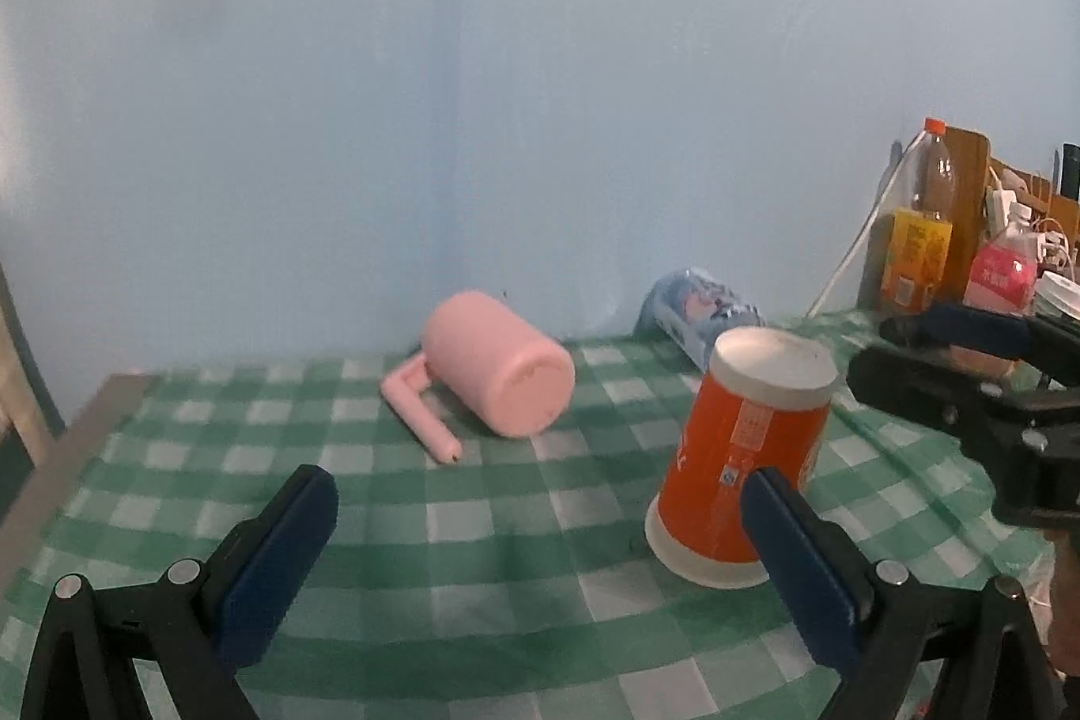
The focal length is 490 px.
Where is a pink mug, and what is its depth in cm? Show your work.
Position in the image: (515, 377)
Edges: (430, 453), (527, 322)
Size in pixels = √((527 − 430)² + (453 − 322)²) = 163 px
True size ≈ 10.6 cm
Distance = focal length × true size / size in pixels = 490 × 10.6 / 163 = 31.9 cm
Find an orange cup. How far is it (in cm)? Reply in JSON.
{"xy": [760, 408], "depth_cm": 18.0}
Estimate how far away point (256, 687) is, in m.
0.14
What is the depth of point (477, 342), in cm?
31.6
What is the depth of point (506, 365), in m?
0.29
